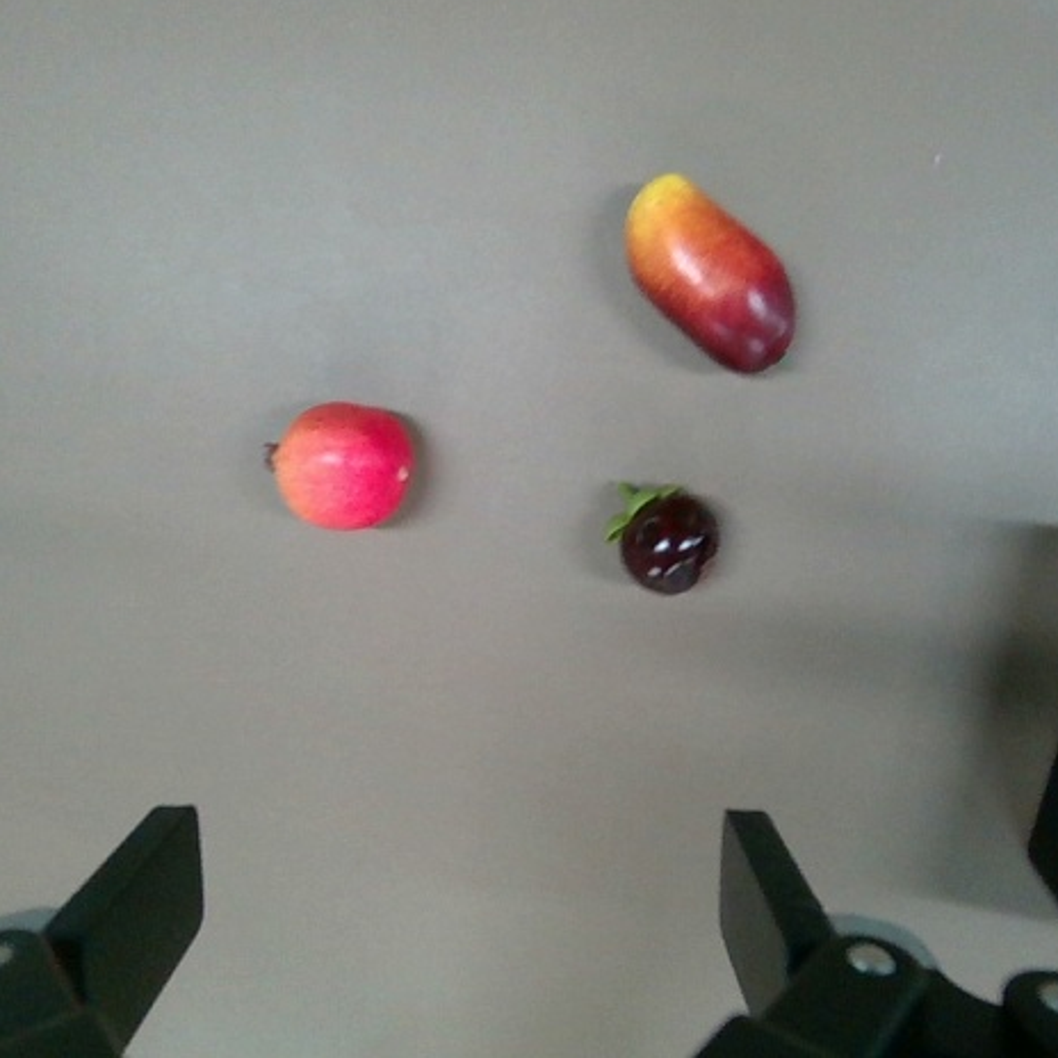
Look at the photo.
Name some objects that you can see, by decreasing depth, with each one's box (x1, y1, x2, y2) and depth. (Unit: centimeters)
- red yellow apple: [267, 401, 415, 531]; 49.6 cm
- red yellow apple: [625, 173, 796, 374]; 47.3 cm

